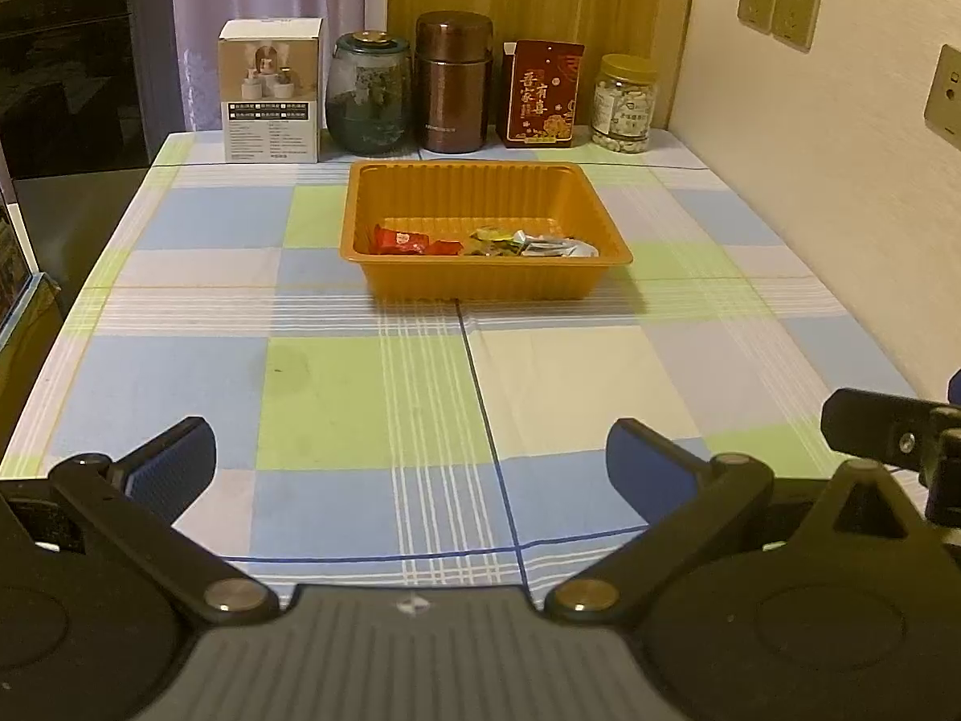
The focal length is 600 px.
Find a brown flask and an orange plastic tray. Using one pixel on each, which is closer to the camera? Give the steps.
Brown flask: at (454, 83), depth ≈ 81.2 cm
Orange plastic tray: at (482, 187), depth ≈ 69.9 cm
Compare the depths: 69.9 < 81.2
Closer: orange plastic tray
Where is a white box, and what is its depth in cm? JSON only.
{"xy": [271, 91], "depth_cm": 75.4}
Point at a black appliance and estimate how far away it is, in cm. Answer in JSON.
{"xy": [79, 67], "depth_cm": 86.9}
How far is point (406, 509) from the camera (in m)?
0.390
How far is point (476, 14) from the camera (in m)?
0.810
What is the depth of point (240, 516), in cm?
37.4
